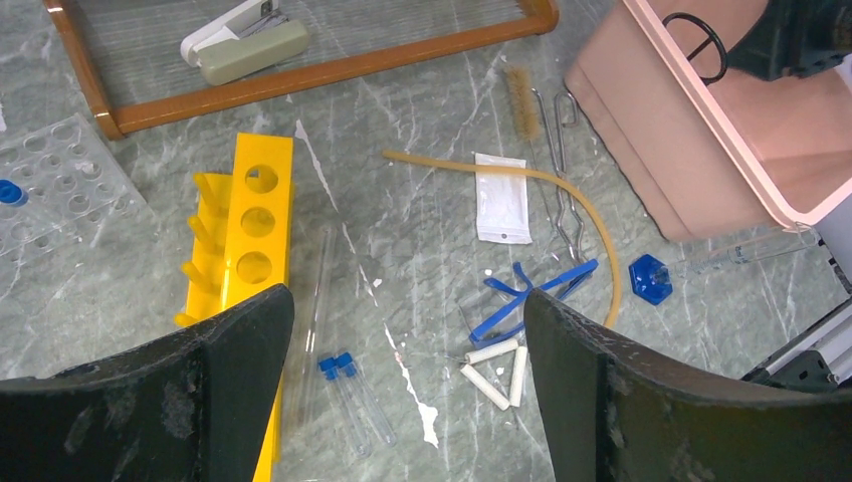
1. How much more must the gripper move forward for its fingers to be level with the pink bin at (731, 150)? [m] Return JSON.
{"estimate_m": 0.225}
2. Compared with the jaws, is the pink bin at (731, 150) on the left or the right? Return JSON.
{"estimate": "right"}
